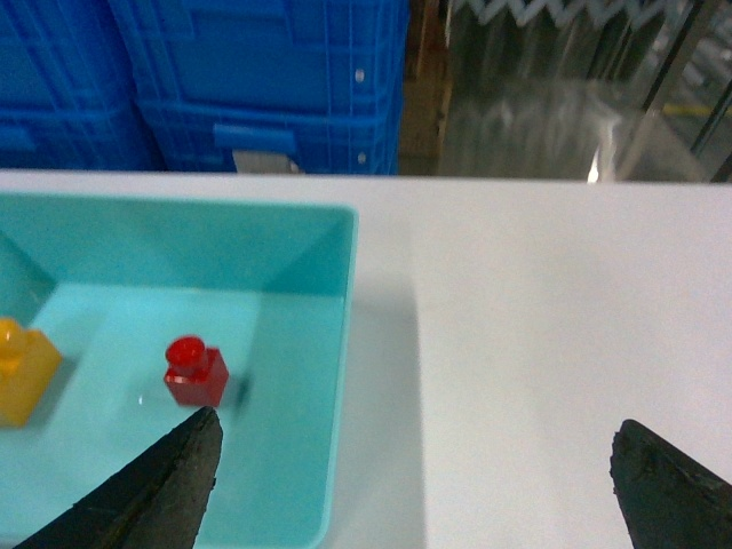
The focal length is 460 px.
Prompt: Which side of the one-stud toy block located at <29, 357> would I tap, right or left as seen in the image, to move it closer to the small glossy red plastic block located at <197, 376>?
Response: Left.

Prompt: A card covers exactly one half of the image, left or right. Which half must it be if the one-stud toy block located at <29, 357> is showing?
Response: Right.

